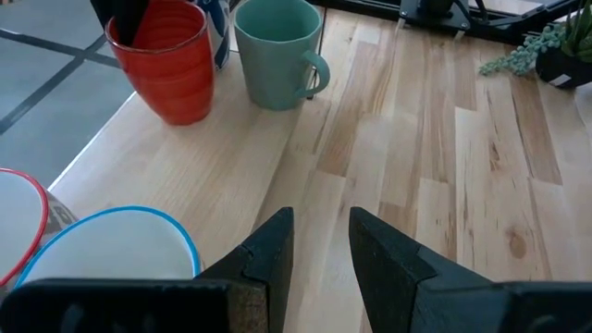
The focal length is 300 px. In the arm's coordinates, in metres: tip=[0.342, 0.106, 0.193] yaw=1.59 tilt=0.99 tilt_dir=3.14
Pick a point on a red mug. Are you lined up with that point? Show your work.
Red mug: at (167, 59)
Spot straight below the gripper: (304, 323)
Gap right in the image ~ -0.120 m
Gap up in the image ~ 0.175 m
Image right, in the arm's axes = (cos(yaw), sin(yaw)) = (cos(1.59), sin(1.59)) = (-0.019, 1.000)
Image up, in the arm's axes = (-sin(yaw), cos(yaw)) = (-1.000, -0.019)
Move = gap right * image right + gap up * image up = -0.120 * (-0.019, 1.000) + 0.175 * (-1.000, -0.019) = (-0.173, -0.123) m
New position = tip + move = (0.342, 0.106) + (-0.173, -0.123) = (0.169, -0.017) m
Length of the move = sqrt((-0.173)**2 + (-0.123)**2) = 0.212 m
Lined up (within 0.02 m)? 0.212 >= 0.02, so no
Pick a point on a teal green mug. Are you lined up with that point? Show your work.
Teal green mug: at (278, 24)
Spot straight below the gripper: (304, 323)
Gap right in the image ~ -0.031 m
Gap up in the image ~ 0.281 m
Image right, in the arm's axes = (cos(yaw), sin(yaw)) = (cos(1.59), sin(1.59)) = (-0.019, 1.000)
Image up, in the arm's axes = (-sin(yaw), cos(yaw)) = (-1.000, -0.019)
Move = gap right * image right + gap up * image up = -0.031 * (-0.019, 1.000) + 0.281 * (-1.000, -0.019) = (-0.280, -0.036) m
New position = tip + move = (0.342, 0.106) + (-0.280, -0.036) = (0.062, 0.070) m
Length of the move = sqrt((-0.280)**2 + (-0.036)**2) = 0.282 m
Lined up (within 0.02 m)? 0.282 >= 0.02, so no
